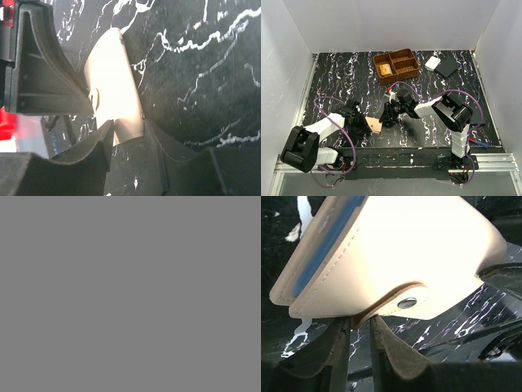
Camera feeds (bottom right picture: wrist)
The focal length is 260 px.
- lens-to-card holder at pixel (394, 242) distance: 9 cm
